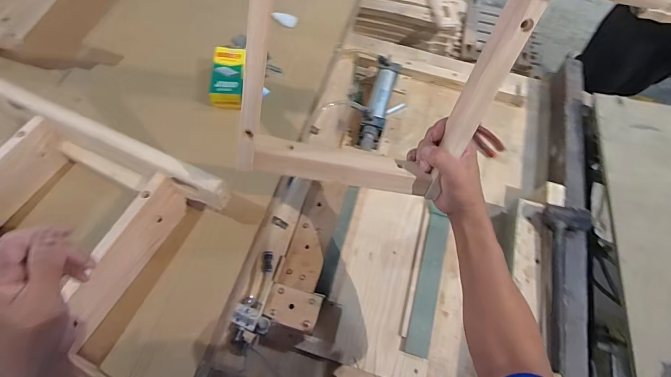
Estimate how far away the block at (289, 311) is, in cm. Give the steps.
Endpoints: (269, 299), (318, 315)
Real span ≈ 10.0 cm
Span in pixels = √((318 - 269)² + (315 - 299)²) = 52 px
Focal length ≈ 350 px
Distance from the camera = focal length × real span / span in pixels = 350 × 10.0 / 52 = 67.3 cm
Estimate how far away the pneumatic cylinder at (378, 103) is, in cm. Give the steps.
Endpoints: (397, 63), (367, 151)
Real span ≈ 24.1 cm
Span in pixels = √((397 - 367)² + (151 - 63)²) = 93 px
Distance from the camera = focal length × real span / span in pixels = 350 × 24.1 / 93 = 90.7 cm
